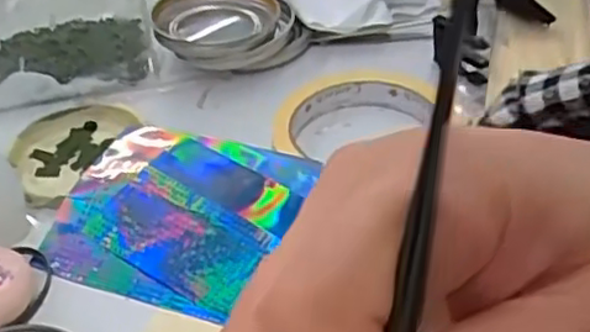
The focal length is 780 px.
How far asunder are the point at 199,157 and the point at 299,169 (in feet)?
0.17

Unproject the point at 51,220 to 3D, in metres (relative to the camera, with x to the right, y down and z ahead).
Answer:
(-0.126, 0.028, 0.394)

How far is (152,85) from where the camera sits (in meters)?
0.49

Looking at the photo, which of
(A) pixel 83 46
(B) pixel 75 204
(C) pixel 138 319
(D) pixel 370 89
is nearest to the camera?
(C) pixel 138 319

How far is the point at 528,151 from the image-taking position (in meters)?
0.15

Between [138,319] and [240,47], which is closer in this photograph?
[138,319]

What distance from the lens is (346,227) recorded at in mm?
121

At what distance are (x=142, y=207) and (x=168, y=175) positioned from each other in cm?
2.2

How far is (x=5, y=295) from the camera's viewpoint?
337mm

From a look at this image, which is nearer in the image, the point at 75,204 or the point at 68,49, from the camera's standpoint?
the point at 75,204

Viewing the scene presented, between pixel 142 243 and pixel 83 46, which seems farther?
pixel 83 46

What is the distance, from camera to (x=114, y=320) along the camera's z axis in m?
0.35

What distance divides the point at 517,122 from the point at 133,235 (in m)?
0.22

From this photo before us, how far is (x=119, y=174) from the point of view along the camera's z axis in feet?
1.33

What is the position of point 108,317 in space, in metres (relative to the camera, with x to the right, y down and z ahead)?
(-0.086, 0.070, 0.350)

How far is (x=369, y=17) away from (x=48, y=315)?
0.904 ft

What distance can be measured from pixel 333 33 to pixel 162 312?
233 mm

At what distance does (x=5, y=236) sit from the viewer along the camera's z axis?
1.244 feet

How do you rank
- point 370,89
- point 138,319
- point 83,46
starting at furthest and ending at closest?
point 83,46, point 370,89, point 138,319

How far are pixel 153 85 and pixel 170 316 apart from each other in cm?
18.6

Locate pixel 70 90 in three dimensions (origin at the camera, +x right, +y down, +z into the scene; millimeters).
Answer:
(-139, -46, 483)

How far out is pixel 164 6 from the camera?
0.52 metres

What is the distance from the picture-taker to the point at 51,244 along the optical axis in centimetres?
38.3
